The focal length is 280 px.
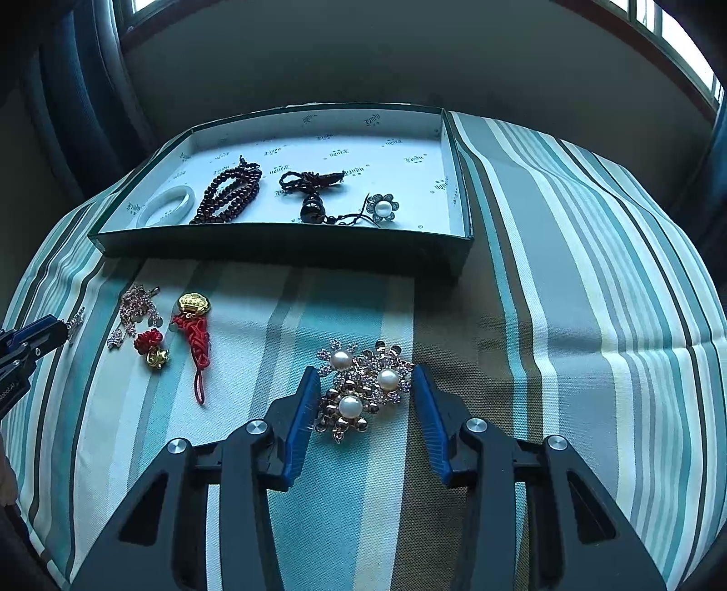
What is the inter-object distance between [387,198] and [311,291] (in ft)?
0.258

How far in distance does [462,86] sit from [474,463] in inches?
29.18

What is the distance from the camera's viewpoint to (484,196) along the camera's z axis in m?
0.204

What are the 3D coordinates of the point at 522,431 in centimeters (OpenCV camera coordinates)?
(7.4, 6.0, 10.8)

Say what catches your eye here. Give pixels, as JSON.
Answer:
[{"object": "white bangle", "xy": [166, 206]}]

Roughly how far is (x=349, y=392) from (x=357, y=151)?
0.228m

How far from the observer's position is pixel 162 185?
0.247 meters

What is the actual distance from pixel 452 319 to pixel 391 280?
0.041m

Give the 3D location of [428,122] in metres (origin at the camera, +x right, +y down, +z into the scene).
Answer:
(0.065, -0.196, 0.247)

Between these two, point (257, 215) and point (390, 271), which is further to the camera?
point (257, 215)

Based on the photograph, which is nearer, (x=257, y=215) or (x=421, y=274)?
(x=421, y=274)

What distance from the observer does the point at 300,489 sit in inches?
3.93

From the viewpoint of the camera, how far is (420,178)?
212 millimetres

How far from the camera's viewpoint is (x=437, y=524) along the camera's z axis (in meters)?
0.089

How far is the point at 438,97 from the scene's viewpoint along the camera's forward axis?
52.8 cm

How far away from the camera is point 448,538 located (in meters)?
0.085

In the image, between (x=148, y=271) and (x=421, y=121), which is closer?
(x=148, y=271)

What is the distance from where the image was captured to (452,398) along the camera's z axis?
3.64 inches
